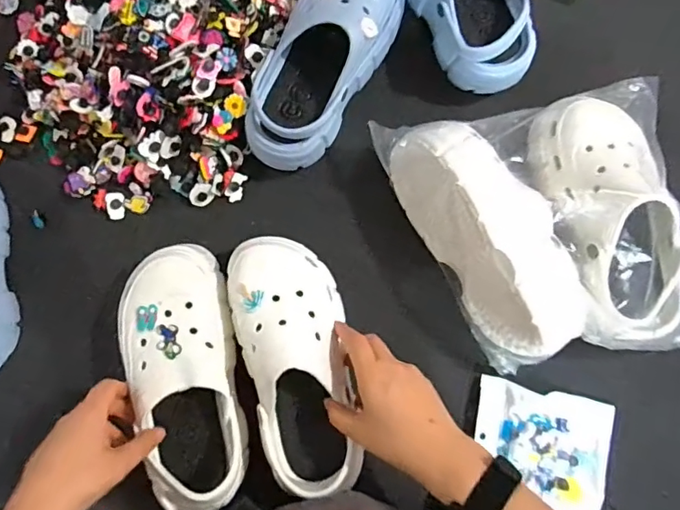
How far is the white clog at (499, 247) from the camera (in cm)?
51.7
